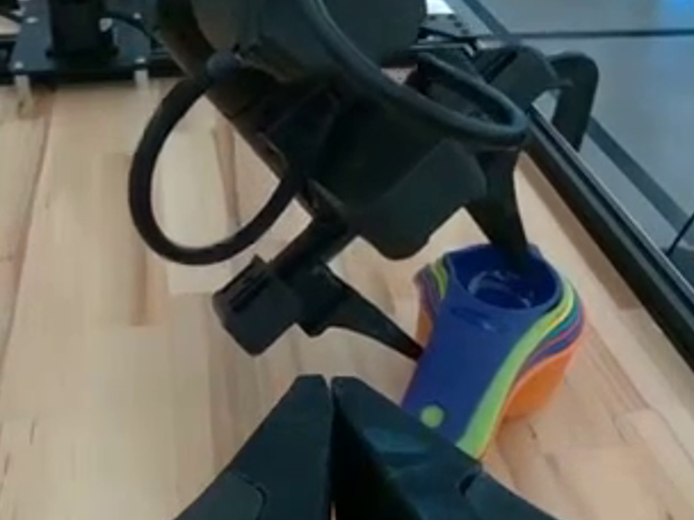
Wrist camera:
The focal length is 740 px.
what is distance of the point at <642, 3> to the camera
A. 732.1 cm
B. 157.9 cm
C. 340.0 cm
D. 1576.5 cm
C

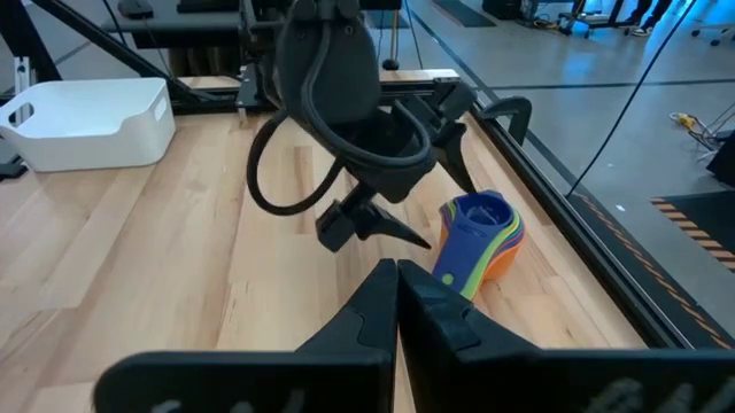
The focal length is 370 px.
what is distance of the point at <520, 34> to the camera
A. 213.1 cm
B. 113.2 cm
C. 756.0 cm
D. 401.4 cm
D

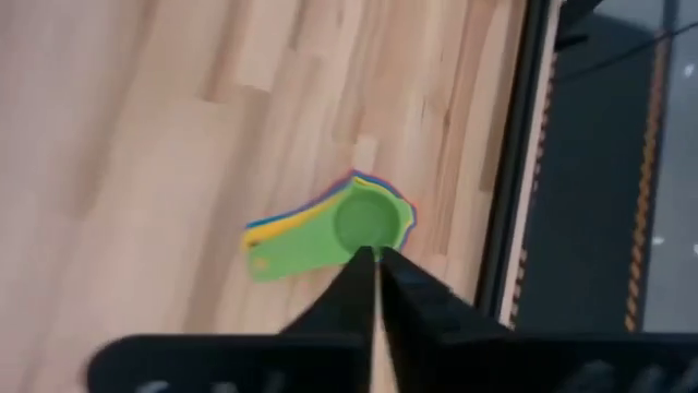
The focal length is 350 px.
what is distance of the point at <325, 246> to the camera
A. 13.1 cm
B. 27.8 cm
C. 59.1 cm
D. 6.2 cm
B

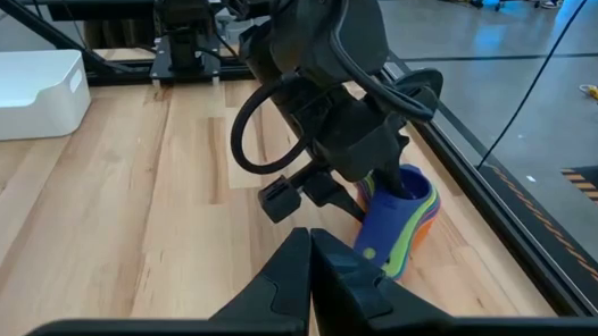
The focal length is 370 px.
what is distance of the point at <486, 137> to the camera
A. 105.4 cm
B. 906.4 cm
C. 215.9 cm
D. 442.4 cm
C

